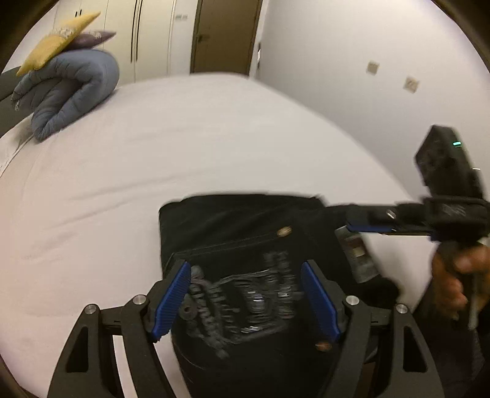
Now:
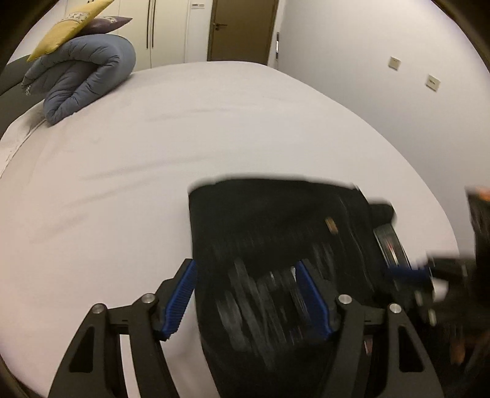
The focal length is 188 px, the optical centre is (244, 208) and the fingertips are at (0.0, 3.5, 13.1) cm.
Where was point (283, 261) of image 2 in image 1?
[242, 269]
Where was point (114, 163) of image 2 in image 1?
[98, 184]
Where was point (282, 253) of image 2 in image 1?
[240, 262]
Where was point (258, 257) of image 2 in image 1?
[218, 266]
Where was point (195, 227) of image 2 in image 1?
[163, 241]
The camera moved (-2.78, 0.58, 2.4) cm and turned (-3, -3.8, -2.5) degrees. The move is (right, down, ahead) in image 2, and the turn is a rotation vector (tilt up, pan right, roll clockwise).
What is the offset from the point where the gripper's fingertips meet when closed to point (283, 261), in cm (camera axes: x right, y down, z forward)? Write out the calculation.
Match in image 1: (242, 269)
Lens distortion: too large to triangulate
Depth: about 14.0 cm
Right of the camera: about 3.0 cm
Down from the camera: about 4.1 cm
From the fingertips = (right, down, depth) - fingertips = (3.0, 4.1, 14.0) - (0.0, 3.5, 13.1) = (3.0, 0.6, 0.9) cm
Between the fingers? maybe
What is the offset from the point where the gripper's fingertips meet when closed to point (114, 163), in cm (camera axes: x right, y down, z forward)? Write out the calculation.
Match in image 1: (98, 184)
Lens distortion: too large to triangulate
Depth: about 23.3 cm
Right of the camera: about -20.1 cm
Down from the camera: about -7.0 cm
From the fingertips = (right, down, depth) - fingertips = (-20.1, -7.0, 23.3) - (0.0, 3.5, 13.1) = (-20.1, -10.5, 10.2) cm
Between the fingers? no
